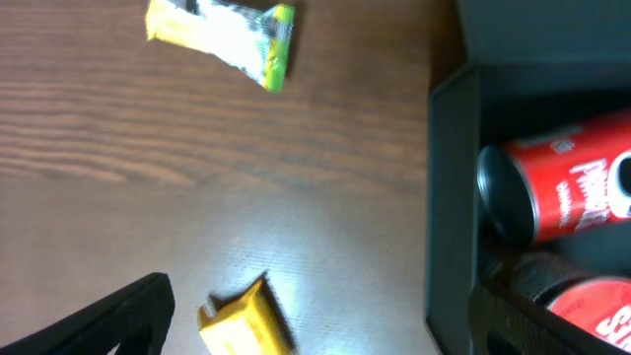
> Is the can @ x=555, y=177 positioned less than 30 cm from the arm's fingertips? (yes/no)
yes
